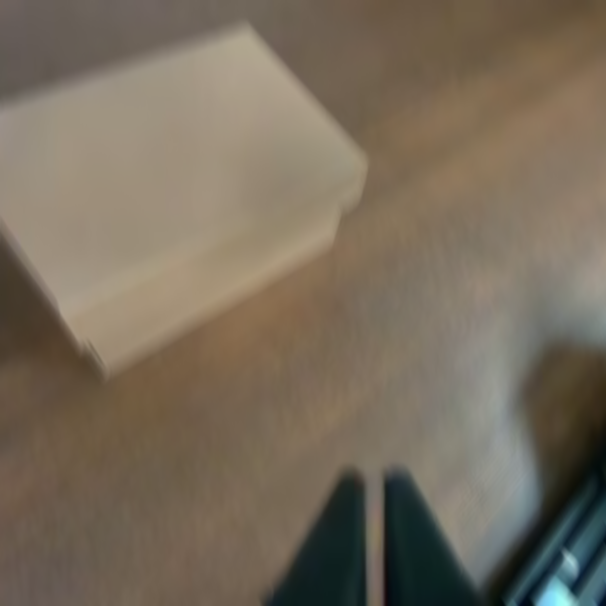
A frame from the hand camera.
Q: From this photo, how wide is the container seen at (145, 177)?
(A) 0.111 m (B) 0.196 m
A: B
